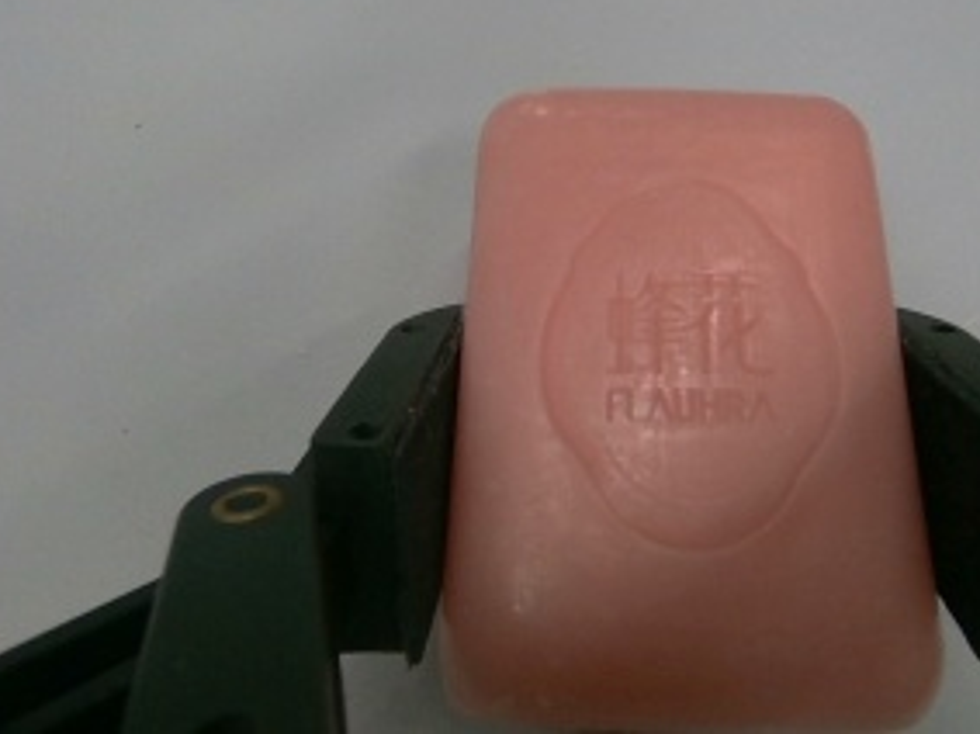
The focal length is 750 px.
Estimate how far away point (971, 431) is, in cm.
7.4
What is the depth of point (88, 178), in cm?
12.1
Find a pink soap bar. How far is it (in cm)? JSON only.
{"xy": [687, 562], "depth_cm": 7.2}
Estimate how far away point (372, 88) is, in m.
0.130
